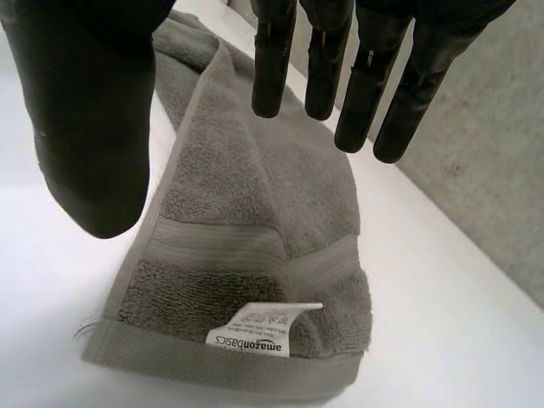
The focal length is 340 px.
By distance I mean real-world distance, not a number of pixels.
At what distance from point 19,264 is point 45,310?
1.40 inches

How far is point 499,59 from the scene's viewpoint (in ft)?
1.873

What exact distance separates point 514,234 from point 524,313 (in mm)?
138

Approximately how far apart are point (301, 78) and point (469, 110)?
0.364 m

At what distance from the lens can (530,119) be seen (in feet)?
1.802

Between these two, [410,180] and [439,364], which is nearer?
[439,364]

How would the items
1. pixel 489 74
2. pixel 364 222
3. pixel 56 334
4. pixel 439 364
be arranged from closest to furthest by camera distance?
pixel 56 334 < pixel 439 364 < pixel 364 222 < pixel 489 74

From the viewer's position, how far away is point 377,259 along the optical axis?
40.7cm

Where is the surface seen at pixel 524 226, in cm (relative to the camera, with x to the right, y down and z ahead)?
(43.5, 4.3, 56.6)

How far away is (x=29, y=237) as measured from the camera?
22.5 cm

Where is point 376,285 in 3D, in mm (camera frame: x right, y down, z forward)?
(121, 94, 375)

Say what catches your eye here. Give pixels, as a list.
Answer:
- white label (255, 330)

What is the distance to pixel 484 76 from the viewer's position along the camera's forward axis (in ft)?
1.924

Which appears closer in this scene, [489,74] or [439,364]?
[439,364]

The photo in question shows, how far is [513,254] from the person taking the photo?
0.579 meters

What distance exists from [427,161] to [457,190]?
0.263ft

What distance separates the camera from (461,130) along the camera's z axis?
2.020ft

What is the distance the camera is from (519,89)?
55.6 centimetres
